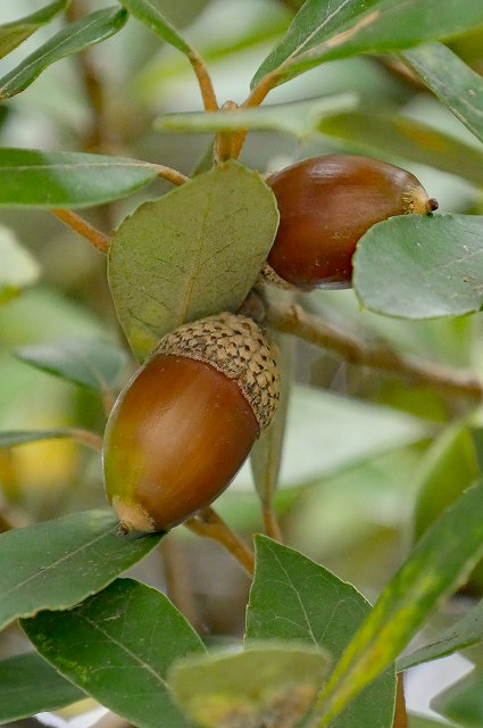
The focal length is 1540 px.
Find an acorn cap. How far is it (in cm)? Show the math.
Pixel: (232, 356)
Edge pixels: (185, 323), (279, 391)
Apparent span = sqrt((279 - 185)**2 + (391 - 323)**2) = 116 px
Physical span ~ 1.3 cm
Distance = focal length * physical span / apparent span = 1540 * 1.3 / 116 = 17.3 cm
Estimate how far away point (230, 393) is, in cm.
17.0
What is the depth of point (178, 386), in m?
0.166
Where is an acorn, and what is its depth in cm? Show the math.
Pixel: (188, 422)
Edge pixels: (122, 531), (251, 320)
Apparent span = sqrt((251 - 122)**2 + (531 - 320)**2) = 247 px
Physical span ~ 2.6 cm
Distance = focal length * physical span / apparent span = 1540 * 2.6 / 247 = 16.2 cm
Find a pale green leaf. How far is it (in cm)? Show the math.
Pixel: (191, 253)
Edge pixels: (121, 321), (264, 182)
Apparent span = sqrt((264 - 121)**2 + (321 - 182)**2) = 199 px
Physical span ~ 2.1 cm
Distance = focal length * physical span / apparent span = 1540 * 2.1 / 199 = 16.3 cm
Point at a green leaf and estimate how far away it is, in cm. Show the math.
Pixel: (261, 116)
Edge pixels: (155, 125), (355, 105)
Apparent span = sqrt((355 - 155)**2 + (125 - 105)**2) = 201 px
Physical span ~ 2.0 cm
Distance = focal length * physical span / apparent span = 1540 * 2.0 / 201 = 15.3 cm
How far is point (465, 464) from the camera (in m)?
0.239
